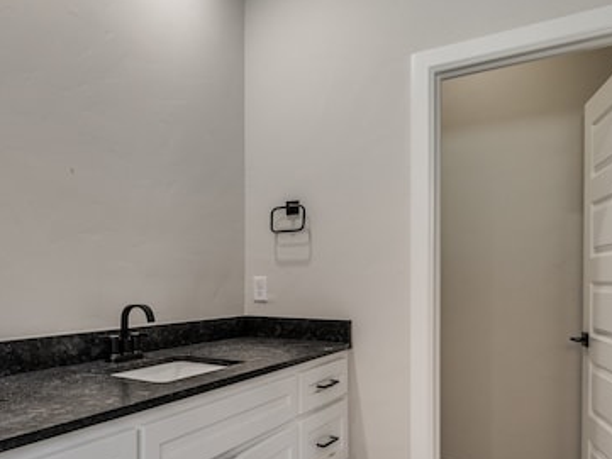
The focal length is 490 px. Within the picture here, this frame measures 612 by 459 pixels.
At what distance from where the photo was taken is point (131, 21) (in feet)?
6.36

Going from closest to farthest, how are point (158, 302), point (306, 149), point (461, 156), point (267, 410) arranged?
point (267, 410)
point (158, 302)
point (306, 149)
point (461, 156)

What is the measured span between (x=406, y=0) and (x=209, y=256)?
137 cm

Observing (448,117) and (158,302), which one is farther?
(448,117)

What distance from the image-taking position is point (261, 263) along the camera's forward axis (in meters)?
2.39

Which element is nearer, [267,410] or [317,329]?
[267,410]

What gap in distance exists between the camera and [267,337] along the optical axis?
228 centimetres

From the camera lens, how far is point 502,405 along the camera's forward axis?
2.62 m

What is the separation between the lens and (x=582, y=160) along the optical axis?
254 cm

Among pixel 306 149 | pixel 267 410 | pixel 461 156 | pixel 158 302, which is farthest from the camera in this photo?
pixel 461 156

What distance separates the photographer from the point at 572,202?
101 inches

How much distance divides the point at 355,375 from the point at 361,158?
953mm

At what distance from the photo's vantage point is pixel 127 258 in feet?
5.99

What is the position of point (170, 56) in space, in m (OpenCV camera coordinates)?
(-0.57, -0.70, 2.10)

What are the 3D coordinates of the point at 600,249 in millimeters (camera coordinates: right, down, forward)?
(1261, 99, 2117)

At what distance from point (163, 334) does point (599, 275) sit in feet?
6.14

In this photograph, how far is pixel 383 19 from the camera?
2.21 metres

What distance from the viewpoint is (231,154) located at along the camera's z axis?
2402mm

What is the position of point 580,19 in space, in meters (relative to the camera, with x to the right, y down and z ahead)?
(0.96, -0.72, 1.83)

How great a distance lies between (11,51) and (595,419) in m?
2.63

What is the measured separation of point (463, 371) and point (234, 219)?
1.57 metres

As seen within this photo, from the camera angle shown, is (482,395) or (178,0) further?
(482,395)

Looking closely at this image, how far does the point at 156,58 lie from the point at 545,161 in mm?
1979
